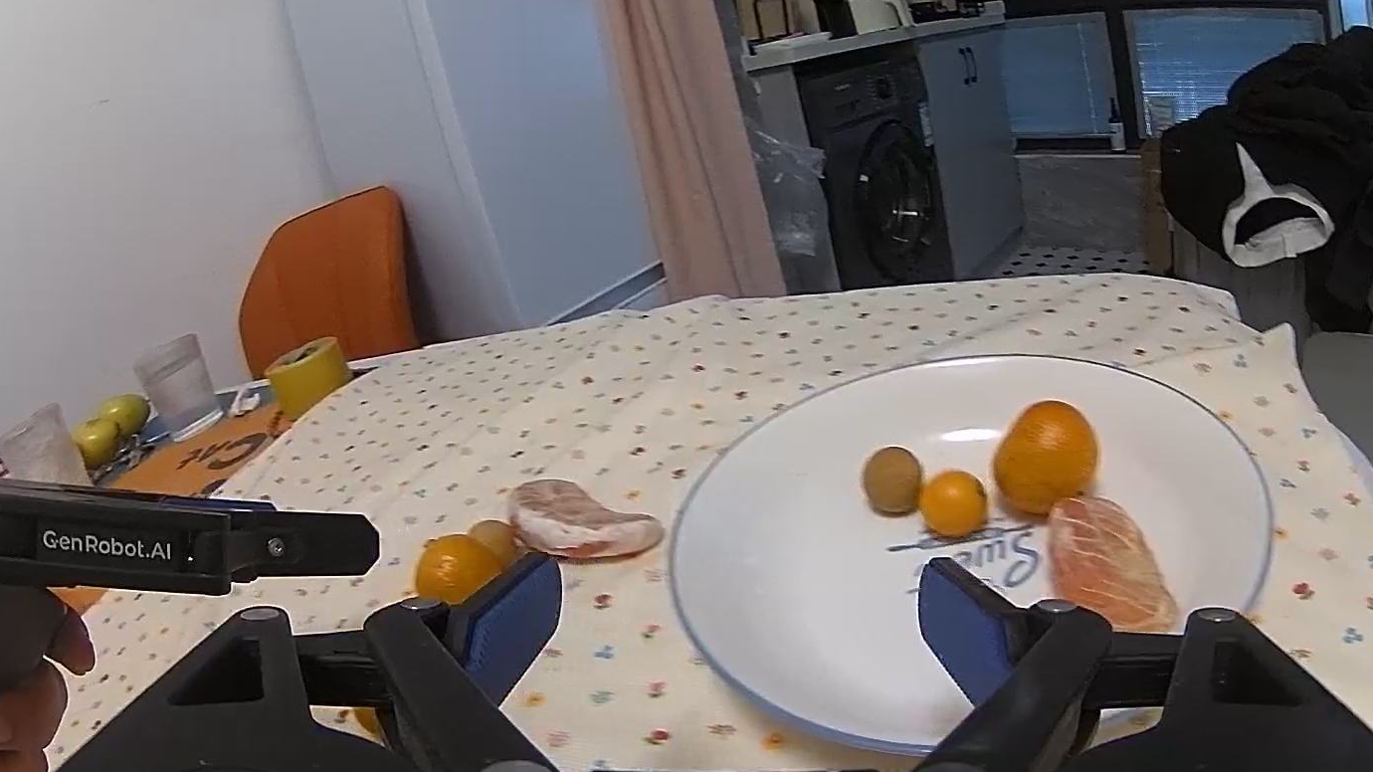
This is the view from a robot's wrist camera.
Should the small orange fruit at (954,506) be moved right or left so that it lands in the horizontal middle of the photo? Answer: left
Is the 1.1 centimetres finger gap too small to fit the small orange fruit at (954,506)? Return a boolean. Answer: true
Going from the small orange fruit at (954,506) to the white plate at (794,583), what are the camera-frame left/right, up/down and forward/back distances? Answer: left: 5.8 centimetres, then down: 2.8 centimetres, then forward: 0.6 centimetres
